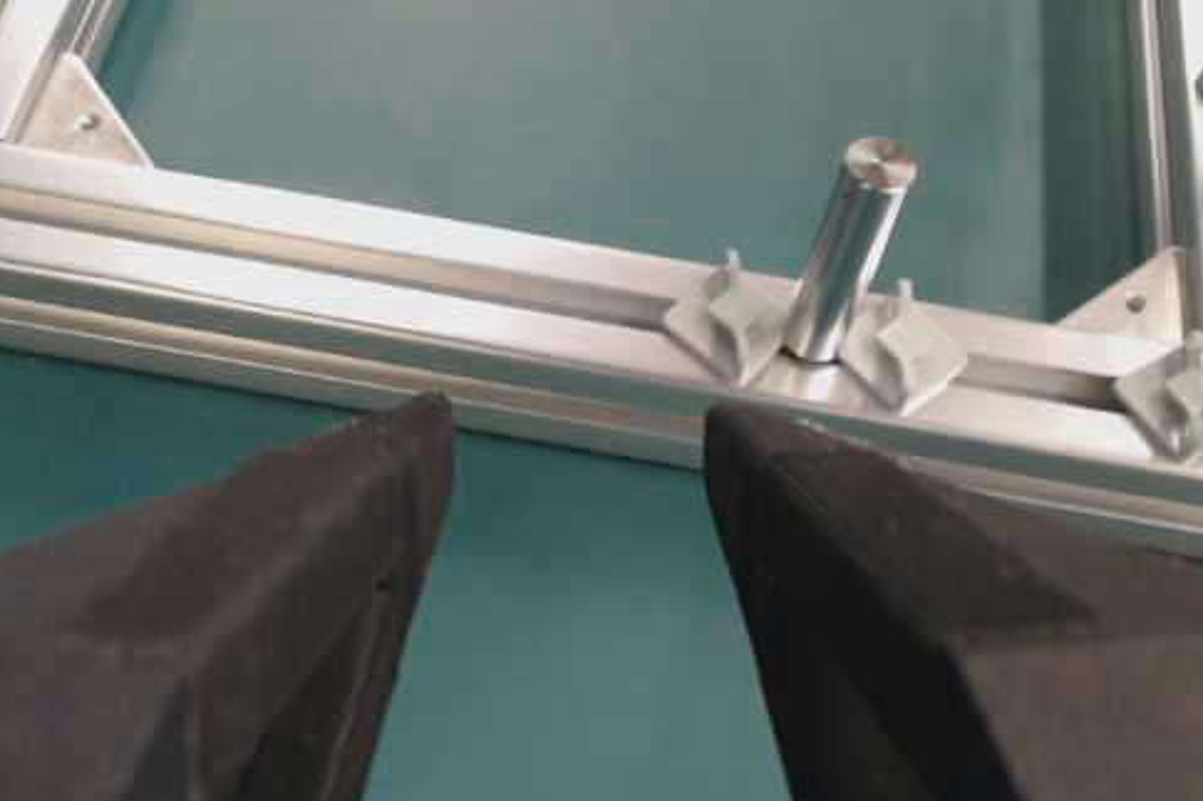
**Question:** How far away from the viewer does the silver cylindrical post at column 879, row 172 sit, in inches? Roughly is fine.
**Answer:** 10in

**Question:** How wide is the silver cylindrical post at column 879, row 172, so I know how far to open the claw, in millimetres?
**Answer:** 11mm

